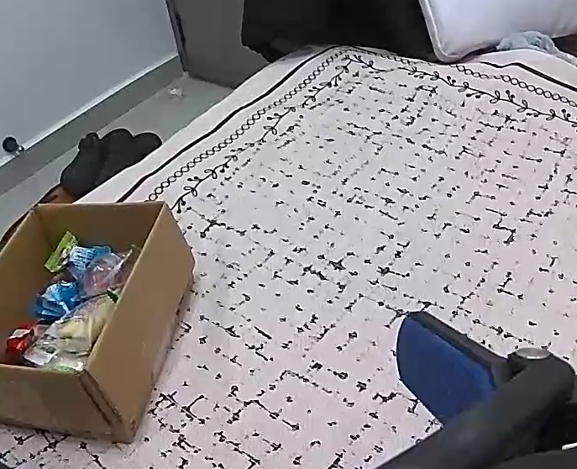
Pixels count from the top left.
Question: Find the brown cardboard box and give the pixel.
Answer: (127,357)

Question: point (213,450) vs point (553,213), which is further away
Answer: point (553,213)

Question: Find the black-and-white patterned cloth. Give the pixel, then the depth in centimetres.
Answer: (469,214), 60.5 centimetres

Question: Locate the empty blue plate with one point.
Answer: empty blue plate not visible

